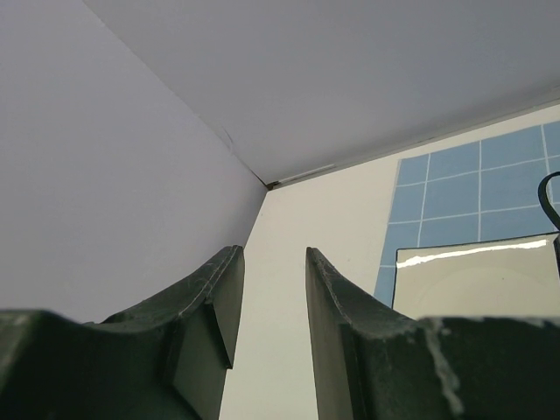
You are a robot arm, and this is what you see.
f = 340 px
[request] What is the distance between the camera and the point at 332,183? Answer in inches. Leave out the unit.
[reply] 29.4
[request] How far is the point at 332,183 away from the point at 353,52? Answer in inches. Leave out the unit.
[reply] 10.5
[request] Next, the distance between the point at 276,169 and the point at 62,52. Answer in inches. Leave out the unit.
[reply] 19.4
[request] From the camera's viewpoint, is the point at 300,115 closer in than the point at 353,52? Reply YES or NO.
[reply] NO
